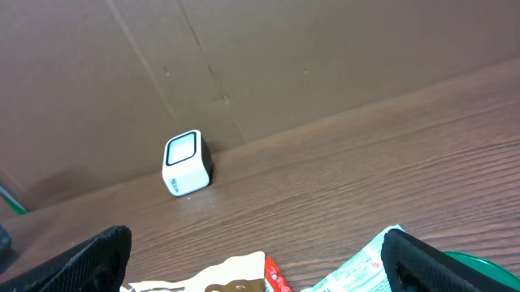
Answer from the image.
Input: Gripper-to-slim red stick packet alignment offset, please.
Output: Right: 18 millimetres, then down: 172 millimetres.
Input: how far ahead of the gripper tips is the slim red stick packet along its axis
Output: Roughly 126 millimetres.
